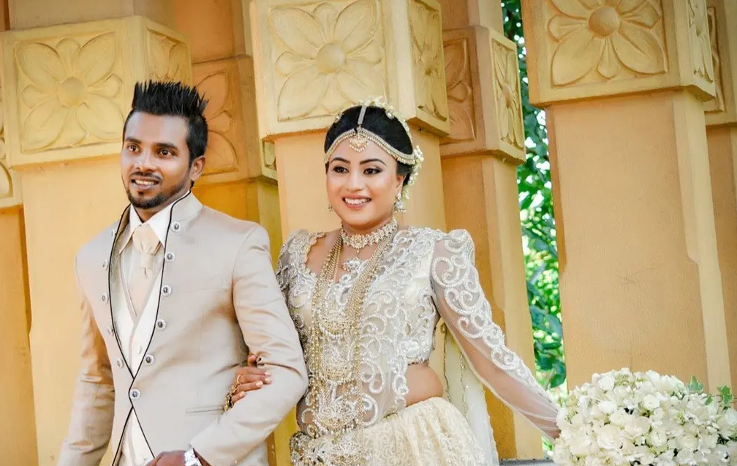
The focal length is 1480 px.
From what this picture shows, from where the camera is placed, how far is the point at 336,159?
14.3 ft

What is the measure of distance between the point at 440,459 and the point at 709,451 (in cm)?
77

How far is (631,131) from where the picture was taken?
19.4 ft

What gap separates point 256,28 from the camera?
5699 millimetres

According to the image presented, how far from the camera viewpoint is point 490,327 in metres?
4.32

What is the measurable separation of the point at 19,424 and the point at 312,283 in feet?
12.1

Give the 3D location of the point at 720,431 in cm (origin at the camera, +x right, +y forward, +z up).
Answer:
(102, 430, -58)

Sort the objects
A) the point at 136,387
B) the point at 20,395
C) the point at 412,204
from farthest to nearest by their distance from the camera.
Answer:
the point at 20,395 → the point at 412,204 → the point at 136,387

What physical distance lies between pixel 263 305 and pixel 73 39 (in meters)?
2.40

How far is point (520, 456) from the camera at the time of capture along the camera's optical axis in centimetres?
716

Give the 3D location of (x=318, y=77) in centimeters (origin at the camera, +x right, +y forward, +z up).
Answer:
(-19, 562, 59)

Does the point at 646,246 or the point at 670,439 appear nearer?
the point at 670,439

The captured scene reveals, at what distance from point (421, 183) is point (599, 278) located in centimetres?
82

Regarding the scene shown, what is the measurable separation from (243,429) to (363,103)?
106cm

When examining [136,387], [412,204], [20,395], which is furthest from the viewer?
[20,395]

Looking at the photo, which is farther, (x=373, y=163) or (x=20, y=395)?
(x=20, y=395)

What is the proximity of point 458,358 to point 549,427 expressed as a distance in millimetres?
340

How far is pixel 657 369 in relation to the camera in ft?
19.0

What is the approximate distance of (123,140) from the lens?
4233 mm

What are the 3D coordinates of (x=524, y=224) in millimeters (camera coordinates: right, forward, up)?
(1134, 10778, 58)

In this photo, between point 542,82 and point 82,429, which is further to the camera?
point 542,82

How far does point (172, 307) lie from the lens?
4.13 m

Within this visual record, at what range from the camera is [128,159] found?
4.20 m
